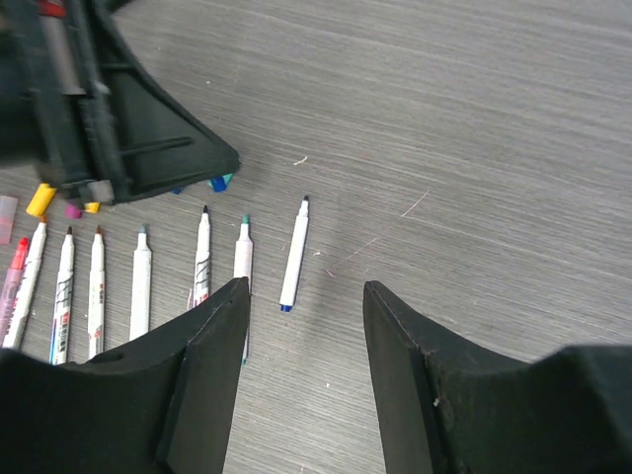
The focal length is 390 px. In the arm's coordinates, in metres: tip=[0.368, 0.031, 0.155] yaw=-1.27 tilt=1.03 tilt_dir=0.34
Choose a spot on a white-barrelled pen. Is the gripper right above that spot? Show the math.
White-barrelled pen: at (290, 281)
Going straight down, the gripper lands at: (321, 293)
Offset right in the picture: about -0.022 m
Offset up in the picture: about 0.009 m
Picture right, in the arm's axes = (cos(yaw), sin(yaw)) = (cos(-1.27), sin(-1.27)) = (0.296, -0.955)
Picture up, in the arm's axes = (-sin(yaw), cos(yaw)) = (0.955, 0.296)
Move = offset right * picture right + offset up * picture up = -0.022 * (0.296, -0.955) + 0.009 * (0.955, 0.296) = (0.002, 0.024) m
Goal = tip + move = (0.368, 0.031) + (0.002, 0.024) = (0.370, 0.055) m
Length of the move = sqrt(0.002^2 + 0.024^2) = 0.024 m
Lined up (within 0.02 m)? 0.024 >= 0.02, so no
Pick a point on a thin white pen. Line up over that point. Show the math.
Thin white pen: at (141, 280)
Going straight down, the gripper lands at: (321, 293)
Offset right in the picture: about -0.137 m
Offset up in the picture: about 0.009 m
Picture right, in the arm's axes = (cos(yaw), sin(yaw)) = (cos(-1.27), sin(-1.27)) = (0.296, -0.955)
Picture up, in the arm's axes = (-sin(yaw), cos(yaw)) = (0.955, 0.296)
Move = offset right * picture right + offset up * picture up = -0.137 * (0.296, -0.955) + 0.009 * (0.955, 0.296) = (-0.032, 0.133) m
Goal = tip + move = (0.368, 0.031) + (-0.032, 0.133) = (0.336, 0.164) m
Length of the move = sqrt((-0.032)^2 + 0.133^2) = 0.137 m
Already lined up (within 0.02 m)? 0.137 >= 0.02, so no
